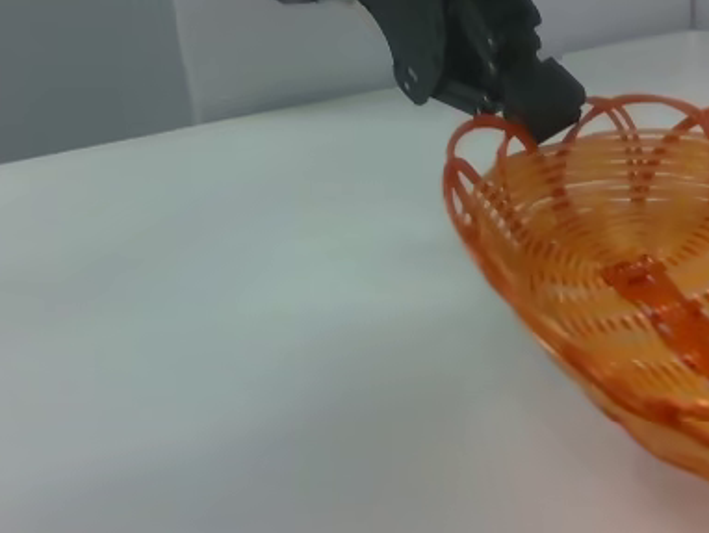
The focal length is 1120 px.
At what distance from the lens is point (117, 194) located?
0.674 meters

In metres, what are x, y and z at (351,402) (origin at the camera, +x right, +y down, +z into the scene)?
(-0.001, 0.049, 0.403)

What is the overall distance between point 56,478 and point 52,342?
0.374 ft

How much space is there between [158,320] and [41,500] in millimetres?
136

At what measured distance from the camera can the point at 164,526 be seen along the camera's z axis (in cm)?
34.5

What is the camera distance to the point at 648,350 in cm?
38.4

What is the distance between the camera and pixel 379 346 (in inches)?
17.36

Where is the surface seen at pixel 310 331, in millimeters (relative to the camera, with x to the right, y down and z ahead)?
(-18, 27, 461)

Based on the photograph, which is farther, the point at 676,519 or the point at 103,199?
the point at 103,199

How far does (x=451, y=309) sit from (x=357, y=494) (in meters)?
0.134

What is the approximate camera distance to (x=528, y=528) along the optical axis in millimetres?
323

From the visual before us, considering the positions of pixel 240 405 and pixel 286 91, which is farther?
pixel 286 91

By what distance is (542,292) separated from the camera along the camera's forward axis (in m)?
0.401

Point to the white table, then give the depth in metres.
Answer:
(167, 387), 0.431 metres

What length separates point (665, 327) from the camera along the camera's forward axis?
39.2 cm

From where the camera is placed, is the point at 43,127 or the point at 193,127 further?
the point at 43,127

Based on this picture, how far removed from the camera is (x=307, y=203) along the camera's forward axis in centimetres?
61.3

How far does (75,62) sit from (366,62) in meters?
0.388
